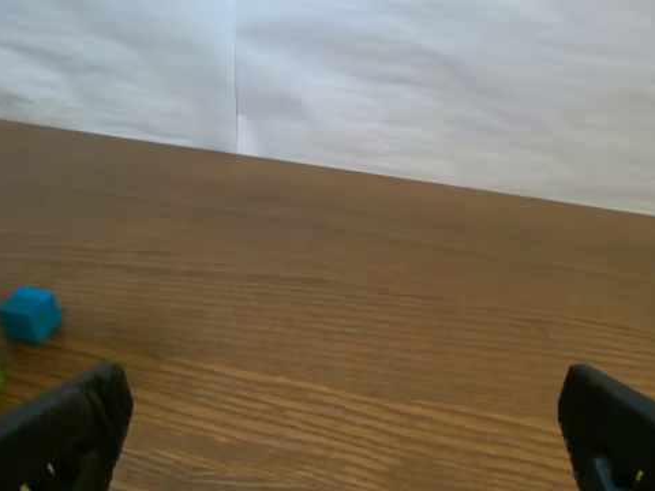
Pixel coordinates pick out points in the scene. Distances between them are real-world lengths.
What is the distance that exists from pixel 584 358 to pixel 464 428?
139mm

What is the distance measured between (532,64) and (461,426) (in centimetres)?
43.6

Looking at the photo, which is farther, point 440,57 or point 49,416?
point 440,57

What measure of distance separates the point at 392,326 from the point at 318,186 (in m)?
0.268

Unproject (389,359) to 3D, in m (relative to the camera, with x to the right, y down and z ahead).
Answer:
(0.048, 0.087, 0.339)

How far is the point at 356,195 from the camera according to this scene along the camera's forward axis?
22.51 inches

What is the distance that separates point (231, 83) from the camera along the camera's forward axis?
603 mm

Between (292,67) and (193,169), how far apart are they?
7.34 inches

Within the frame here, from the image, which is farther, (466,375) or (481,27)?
(481,27)

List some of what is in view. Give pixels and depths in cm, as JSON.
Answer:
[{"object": "blue cube", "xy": [30, 313], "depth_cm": 31.8}]

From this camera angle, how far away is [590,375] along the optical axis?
0.086 metres

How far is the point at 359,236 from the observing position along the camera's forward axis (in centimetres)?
48.8

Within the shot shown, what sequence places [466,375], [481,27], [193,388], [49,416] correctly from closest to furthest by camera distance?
[49,416] < [193,388] < [466,375] < [481,27]

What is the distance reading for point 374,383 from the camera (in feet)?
1.041

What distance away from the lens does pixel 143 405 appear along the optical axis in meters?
0.290

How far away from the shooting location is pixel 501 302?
40.8cm

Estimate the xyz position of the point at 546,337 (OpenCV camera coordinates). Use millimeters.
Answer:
(187, 79, 372)

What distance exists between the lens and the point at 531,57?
520 mm
